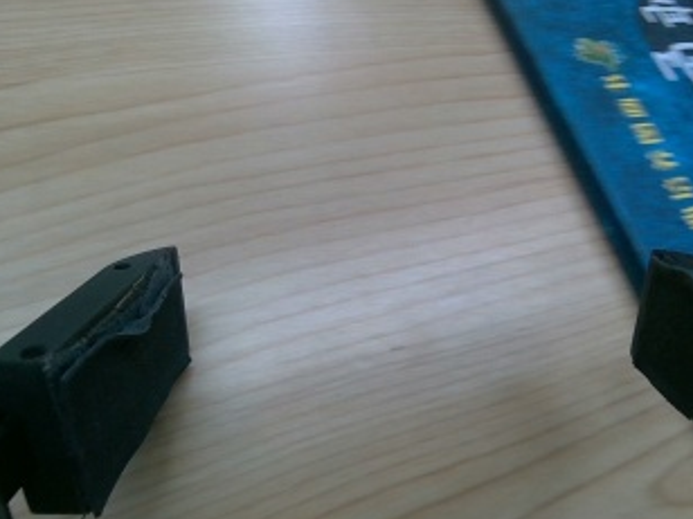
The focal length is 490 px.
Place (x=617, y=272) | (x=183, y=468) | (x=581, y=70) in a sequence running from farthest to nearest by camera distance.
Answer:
(x=581, y=70) > (x=617, y=272) > (x=183, y=468)

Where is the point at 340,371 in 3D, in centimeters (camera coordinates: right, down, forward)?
(-0.1, 2.4, 10.3)

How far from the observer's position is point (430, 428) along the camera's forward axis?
0.100 m

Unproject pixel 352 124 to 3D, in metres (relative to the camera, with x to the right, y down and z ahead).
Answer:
(0.002, -0.036, 0.132)

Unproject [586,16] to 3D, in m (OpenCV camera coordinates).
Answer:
(0.078, -0.079, 0.155)

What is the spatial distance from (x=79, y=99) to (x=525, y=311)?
121mm

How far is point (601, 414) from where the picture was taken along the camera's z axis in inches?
4.19

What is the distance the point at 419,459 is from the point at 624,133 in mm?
106

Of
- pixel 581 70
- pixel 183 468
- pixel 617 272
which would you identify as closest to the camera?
pixel 183 468

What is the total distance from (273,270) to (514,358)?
0.058 metres

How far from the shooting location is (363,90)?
13.7 cm

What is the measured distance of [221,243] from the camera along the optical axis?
0.112 metres

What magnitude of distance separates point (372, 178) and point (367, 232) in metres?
0.016

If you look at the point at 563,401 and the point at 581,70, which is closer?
the point at 563,401

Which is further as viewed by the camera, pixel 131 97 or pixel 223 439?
pixel 131 97

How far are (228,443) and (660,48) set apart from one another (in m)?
0.171

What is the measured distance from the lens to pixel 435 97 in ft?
0.460

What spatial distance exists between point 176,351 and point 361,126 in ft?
0.253

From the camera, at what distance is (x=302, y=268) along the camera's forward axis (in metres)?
0.112

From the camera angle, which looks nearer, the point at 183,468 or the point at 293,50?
the point at 183,468

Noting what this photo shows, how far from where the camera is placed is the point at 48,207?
11.0cm

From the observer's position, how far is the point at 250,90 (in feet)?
0.432

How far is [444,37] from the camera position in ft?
0.500
